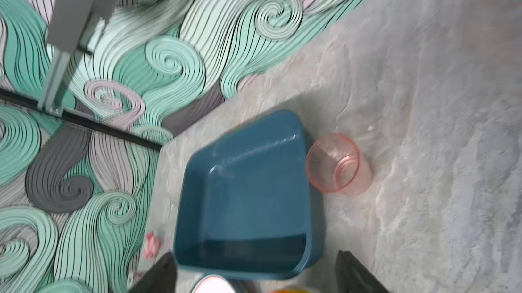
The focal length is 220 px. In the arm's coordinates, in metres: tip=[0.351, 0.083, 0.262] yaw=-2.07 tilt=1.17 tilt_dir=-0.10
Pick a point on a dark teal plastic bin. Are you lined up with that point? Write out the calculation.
Dark teal plastic bin: at (252, 226)
Where the gripper would land if lowered vertically: (397, 272)
Gap right in the image ≈ -0.237 m
Gap up in the image ≈ 0.079 m
Image right, in the arm's axes = (cos(yaw), sin(yaw)) = (cos(-2.07), sin(-2.07)) = (-0.479, -0.878)
Image up, in the arm's axes = (-sin(yaw), cos(yaw)) = (0.878, -0.479)
Move = gap right × image right + gap up × image up = -0.237 × (-0.479, -0.878) + 0.079 × (0.878, -0.479) = (0.183, 0.170) m
Target = tip + move = (0.351, 0.083) + (0.183, 0.170) = (0.534, 0.253) m
Length of the move = √(0.183² + 0.170²) = 0.250 m
Lined up (within 0.02 m)? 0.250 ≥ 0.02, so no
